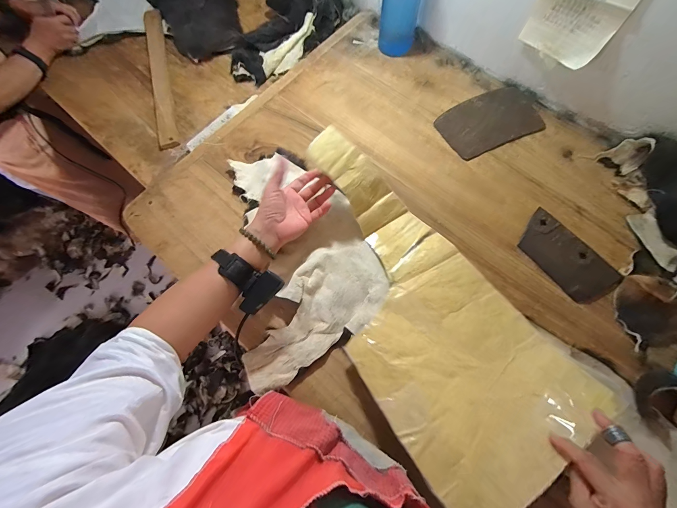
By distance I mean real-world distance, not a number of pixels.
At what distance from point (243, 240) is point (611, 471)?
0.522 metres

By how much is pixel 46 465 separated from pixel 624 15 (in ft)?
2.794

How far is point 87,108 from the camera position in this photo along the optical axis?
75.8 centimetres

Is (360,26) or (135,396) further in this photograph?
(360,26)

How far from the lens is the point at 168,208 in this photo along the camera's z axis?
0.592m

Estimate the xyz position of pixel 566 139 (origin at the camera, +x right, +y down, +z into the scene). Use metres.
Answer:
(0.467, -0.235, 0.607)

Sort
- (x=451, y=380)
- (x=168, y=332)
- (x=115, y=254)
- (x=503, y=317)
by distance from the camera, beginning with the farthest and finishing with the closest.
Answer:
(x=115, y=254) > (x=503, y=317) > (x=451, y=380) > (x=168, y=332)

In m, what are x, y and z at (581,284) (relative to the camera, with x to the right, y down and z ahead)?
(0.417, 0.053, 0.508)

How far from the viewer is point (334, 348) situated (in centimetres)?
48.8

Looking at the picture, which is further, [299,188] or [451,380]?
[299,188]

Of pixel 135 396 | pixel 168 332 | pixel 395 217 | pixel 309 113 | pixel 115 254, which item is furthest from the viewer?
pixel 115 254

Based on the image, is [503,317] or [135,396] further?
[503,317]

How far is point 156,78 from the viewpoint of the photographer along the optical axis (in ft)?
2.604

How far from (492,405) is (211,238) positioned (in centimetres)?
54.9

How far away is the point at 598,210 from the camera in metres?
0.557

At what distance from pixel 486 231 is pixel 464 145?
19.3cm

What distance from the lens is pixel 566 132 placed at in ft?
2.018

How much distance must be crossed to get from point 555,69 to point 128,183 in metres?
1.286

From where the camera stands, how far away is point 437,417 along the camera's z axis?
1.306 ft

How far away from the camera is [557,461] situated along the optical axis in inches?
14.00

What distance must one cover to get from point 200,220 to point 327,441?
45.9 centimetres

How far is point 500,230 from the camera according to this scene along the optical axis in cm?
55.4

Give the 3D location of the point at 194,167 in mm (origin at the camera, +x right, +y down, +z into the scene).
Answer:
(-306, -185, 631)
